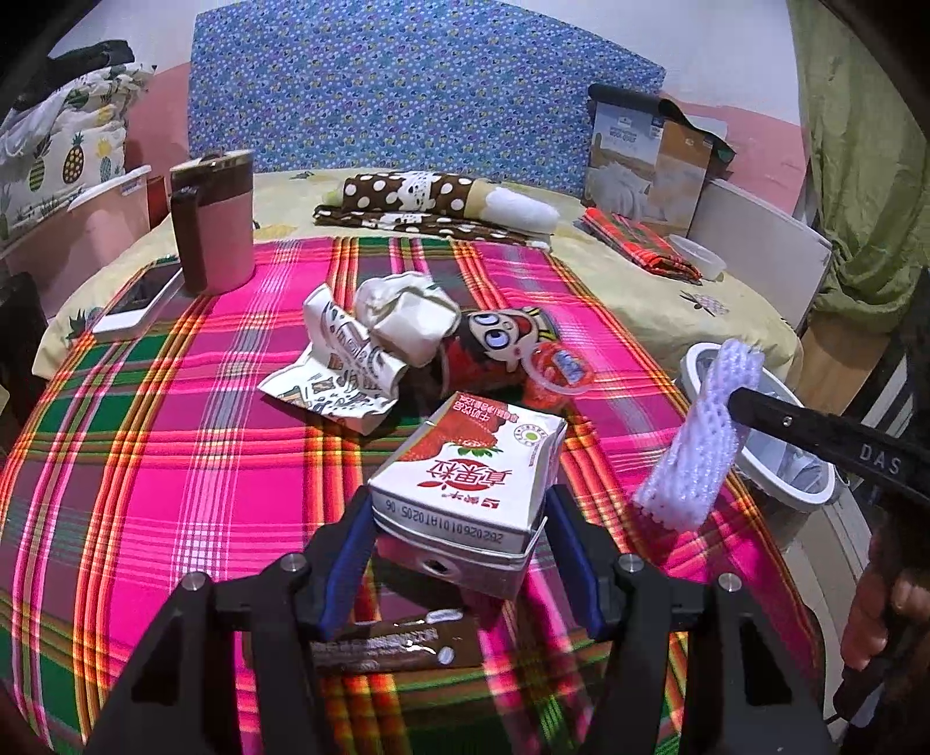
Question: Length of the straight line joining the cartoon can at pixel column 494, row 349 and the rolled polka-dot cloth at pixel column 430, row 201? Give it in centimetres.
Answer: About 58.5cm

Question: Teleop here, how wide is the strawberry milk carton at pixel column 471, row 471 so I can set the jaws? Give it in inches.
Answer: About 2.0in

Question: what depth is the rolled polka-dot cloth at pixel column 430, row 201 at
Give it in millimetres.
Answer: About 644mm

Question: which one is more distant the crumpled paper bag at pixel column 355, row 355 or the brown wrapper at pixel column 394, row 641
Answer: The crumpled paper bag

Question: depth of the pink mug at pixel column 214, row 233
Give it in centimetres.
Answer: About 23.4cm

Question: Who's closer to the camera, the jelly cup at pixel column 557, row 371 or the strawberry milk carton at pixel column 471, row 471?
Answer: The strawberry milk carton

